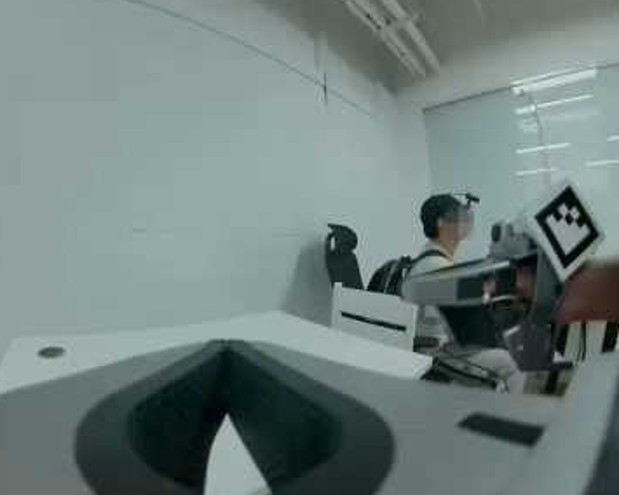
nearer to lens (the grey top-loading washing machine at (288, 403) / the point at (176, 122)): no grey top-loading washing machine in view
pixel of the white wall: (108, 150)
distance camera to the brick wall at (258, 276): not visible
